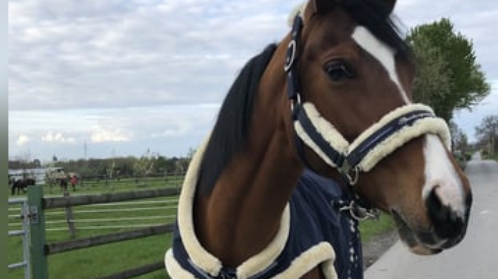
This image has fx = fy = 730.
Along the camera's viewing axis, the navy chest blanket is 2.32 metres out.
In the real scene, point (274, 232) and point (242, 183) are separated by 0.20 metres, point to point.
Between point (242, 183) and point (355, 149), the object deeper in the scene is point (242, 183).
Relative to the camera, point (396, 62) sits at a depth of 2.02 metres.
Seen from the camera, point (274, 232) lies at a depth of 2.32 metres.
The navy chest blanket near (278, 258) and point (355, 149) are 0.55 metres apart.
